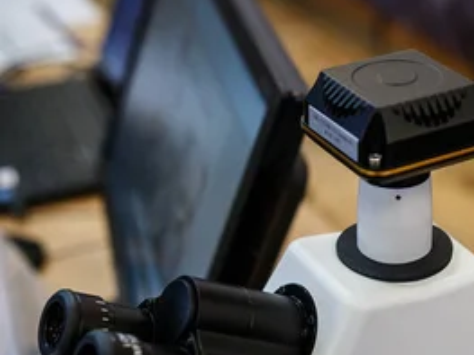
What's the distance to the eyepiece tube located at (235, 312) from the camera position, in cm?

89.0 centimeters

What's the distance to pixel (310, 283) from the camera position, in cm?

91.5 centimeters

What's the distance to pixel (294, 346) from the camera position, in cm?

90.6 centimeters

What's the distance to pixel (253, 206) from the camera position, in cm?

107.3 centimeters

What's the distance to the computer monitor located at (199, 134) from the camera position, in cm?

124.9 centimeters

What's the distance to pixel (181, 323) from the camera position, in cm?

88.5 centimeters

How much is the distance from the eyepiece tube located at (235, 312) to the computer monitor located at (199, 134), in cm?

39.3 centimeters

